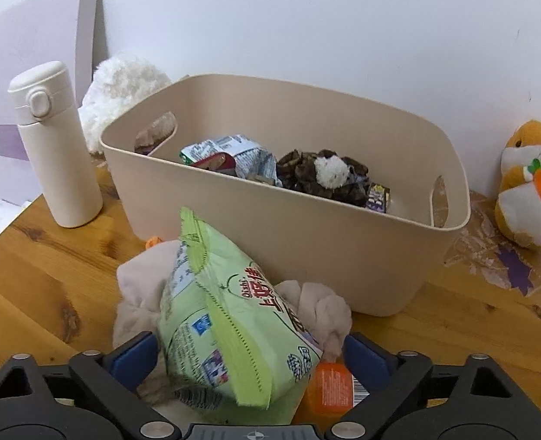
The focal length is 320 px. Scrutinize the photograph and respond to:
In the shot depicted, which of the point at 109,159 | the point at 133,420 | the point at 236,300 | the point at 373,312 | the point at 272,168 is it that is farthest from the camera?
the point at 272,168

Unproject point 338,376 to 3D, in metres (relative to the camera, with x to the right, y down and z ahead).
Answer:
(0.040, 0.089, 0.168)

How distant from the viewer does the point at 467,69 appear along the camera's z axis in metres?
0.341

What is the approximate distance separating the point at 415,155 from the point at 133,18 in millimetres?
488

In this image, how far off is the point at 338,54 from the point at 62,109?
0.345 meters

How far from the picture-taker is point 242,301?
0.122 m

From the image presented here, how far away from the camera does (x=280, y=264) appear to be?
232 millimetres

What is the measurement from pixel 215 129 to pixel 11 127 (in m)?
0.550

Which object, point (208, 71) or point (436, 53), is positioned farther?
point (208, 71)

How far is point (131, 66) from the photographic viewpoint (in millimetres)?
373

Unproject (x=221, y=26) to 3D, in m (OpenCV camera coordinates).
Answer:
(-0.069, -0.293, 0.421)

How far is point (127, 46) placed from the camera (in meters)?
0.477

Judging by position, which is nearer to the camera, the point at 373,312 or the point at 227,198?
the point at 227,198

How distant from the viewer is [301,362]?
4.14 inches

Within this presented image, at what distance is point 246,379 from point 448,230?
0.145m

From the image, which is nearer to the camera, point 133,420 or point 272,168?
point 133,420

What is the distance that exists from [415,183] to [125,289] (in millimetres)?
307

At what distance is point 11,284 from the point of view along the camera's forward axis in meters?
0.252

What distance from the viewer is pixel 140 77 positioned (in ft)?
1.264

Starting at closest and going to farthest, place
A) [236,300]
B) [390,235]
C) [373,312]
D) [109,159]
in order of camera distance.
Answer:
[236,300]
[390,235]
[109,159]
[373,312]

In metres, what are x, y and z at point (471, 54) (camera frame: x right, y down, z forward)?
(0.263, -0.227, 0.326)

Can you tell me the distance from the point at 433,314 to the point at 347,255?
0.134m

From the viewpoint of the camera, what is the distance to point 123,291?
0.665ft
